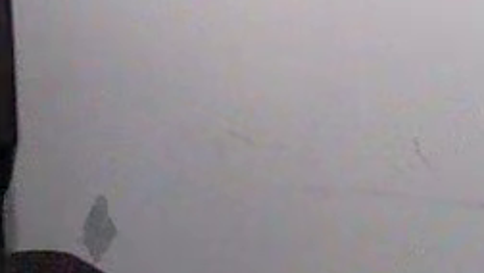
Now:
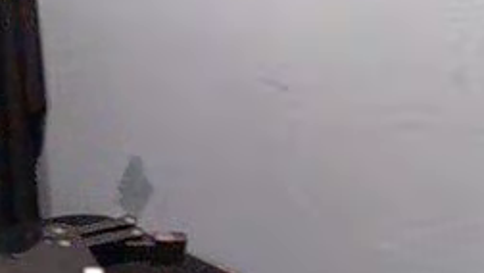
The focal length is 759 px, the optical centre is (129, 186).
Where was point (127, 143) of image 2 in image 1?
[94, 183]
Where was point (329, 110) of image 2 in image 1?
[291, 167]
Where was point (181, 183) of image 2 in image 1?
[144, 227]
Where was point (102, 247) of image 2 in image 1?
out of view
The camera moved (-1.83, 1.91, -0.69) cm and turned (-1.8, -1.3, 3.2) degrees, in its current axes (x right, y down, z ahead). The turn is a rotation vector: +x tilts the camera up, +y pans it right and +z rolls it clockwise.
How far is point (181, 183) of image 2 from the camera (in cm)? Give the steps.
In image 1: (144, 227)
Lens distortion: small
With the camera's turn undone = (144, 227) rotated by (1.8, 1.3, -3.2) degrees = (163, 202)
Parallax in y = 202 - 183 = 19 px
Pixels from centre = 202 - 186 = 16 px
Depth = (focal length * move down - pixels from centre * move ahead) / parallax = (759 * 1.91 - 16 * (-0.69)) / 19 = (1449.69 - (-11.04)) / 19 = 1460.73 / 19 = 76.9 cm
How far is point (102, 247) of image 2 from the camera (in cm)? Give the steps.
In image 1: out of view, so can't triangulate
Depth by eye: about 38.8 cm
